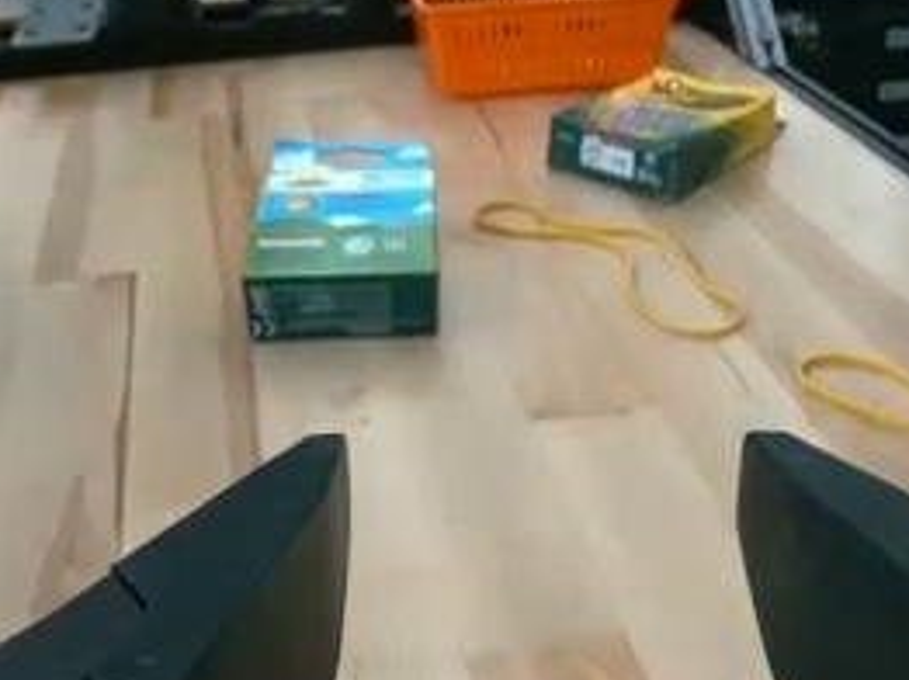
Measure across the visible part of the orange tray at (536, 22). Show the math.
Actual size: about 14.8 cm
Opposite edges: (418, 30), (671, 14)
Size in the image = sqrt((671 - 418)^2 + (30 - 14)^2) = 254 px
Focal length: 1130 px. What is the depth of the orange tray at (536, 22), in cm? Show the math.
Distance = focal length * actual size / size in the image = 1130 * 14.8 / 254 = 65.8 cm
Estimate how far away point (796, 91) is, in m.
0.656
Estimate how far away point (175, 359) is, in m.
0.414
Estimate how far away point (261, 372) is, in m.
0.405
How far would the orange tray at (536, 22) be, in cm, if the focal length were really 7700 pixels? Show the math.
Distance = focal length * actual size / size in the image = 7700 * 14.8 / 254 = 448.7 cm
